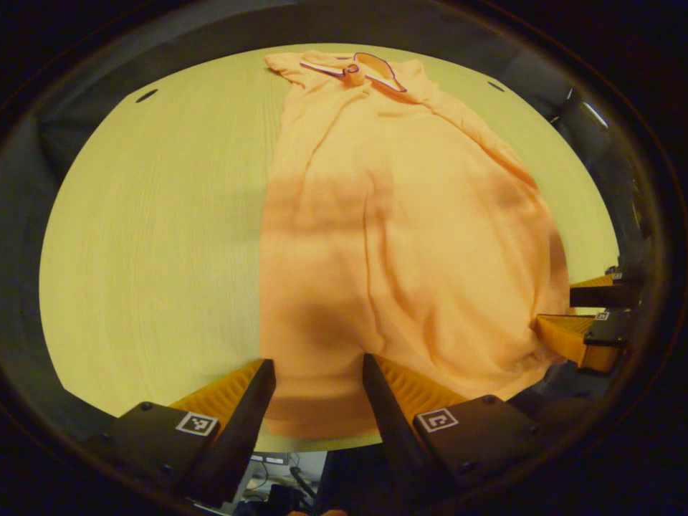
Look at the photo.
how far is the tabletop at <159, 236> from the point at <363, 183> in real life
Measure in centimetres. 17.4 cm
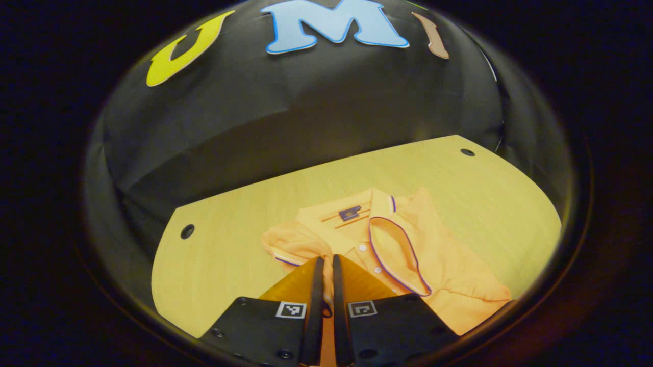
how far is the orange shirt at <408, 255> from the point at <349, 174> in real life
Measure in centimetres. 26.0 cm
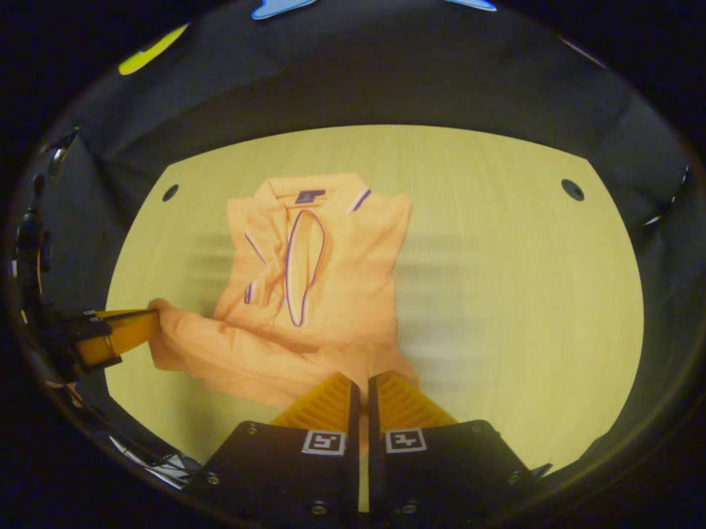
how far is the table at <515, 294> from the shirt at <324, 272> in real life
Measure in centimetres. 22.8 cm
